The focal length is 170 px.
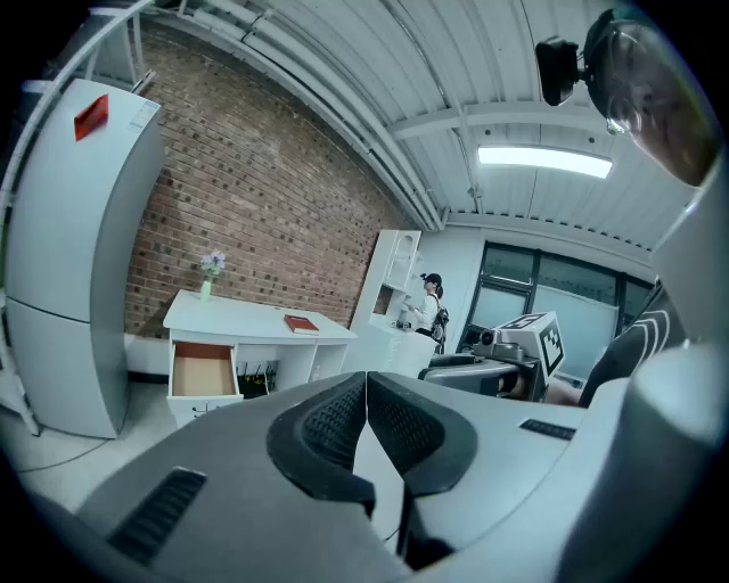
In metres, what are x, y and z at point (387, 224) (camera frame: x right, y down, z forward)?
(0.323, -0.985, 2.497)

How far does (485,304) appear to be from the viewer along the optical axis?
269.8 centimetres

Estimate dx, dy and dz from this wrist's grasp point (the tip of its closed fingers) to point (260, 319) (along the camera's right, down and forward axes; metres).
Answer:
(-0.724, 0.148, 0.930)

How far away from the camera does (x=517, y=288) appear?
2437 mm

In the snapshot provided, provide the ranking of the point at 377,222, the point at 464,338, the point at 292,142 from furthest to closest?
the point at 464,338
the point at 377,222
the point at 292,142

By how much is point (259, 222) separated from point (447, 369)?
1.571m

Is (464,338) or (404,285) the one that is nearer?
(404,285)

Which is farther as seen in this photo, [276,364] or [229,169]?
[276,364]

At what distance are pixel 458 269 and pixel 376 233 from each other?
1.612 metres

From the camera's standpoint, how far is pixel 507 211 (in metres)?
2.324

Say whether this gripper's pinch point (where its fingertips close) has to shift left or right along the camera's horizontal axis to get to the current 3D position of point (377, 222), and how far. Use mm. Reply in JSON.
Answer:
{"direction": "right", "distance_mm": 147}

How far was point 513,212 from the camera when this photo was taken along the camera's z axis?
88.76 inches

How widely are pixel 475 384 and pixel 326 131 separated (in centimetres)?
223.3

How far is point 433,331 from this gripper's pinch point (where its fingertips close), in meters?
2.159

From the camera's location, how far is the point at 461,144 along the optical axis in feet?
4.997

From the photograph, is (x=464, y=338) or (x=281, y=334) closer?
(x=281, y=334)

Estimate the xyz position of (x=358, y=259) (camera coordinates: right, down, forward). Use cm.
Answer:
(-10.7, -39.6, 218.8)

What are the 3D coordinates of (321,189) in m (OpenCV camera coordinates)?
(-0.455, -1.021, 1.574)

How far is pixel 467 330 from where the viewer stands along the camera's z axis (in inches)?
106.42

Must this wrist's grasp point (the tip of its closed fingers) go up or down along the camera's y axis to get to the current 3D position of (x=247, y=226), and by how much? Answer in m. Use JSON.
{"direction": "up", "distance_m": 0.560}

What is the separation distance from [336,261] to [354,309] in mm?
744

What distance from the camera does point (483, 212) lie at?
2639 mm

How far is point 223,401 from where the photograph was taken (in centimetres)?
52.7

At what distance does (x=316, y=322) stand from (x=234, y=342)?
0.743 meters

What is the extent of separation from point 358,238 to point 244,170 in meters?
1.420

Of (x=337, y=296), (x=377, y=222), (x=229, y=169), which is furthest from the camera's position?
(x=377, y=222)

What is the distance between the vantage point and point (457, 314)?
8.791 feet
